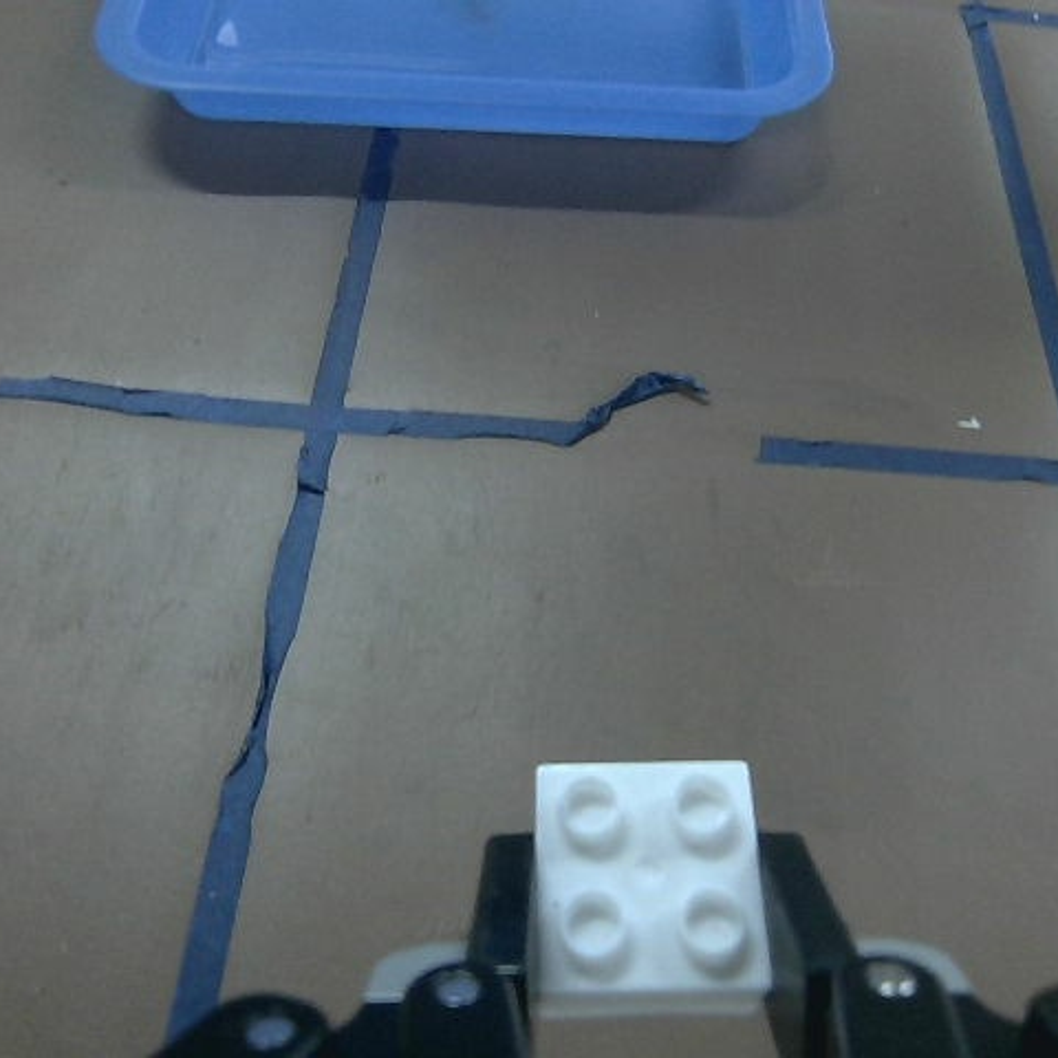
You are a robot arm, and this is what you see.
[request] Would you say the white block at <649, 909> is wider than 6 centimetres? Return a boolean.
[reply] false
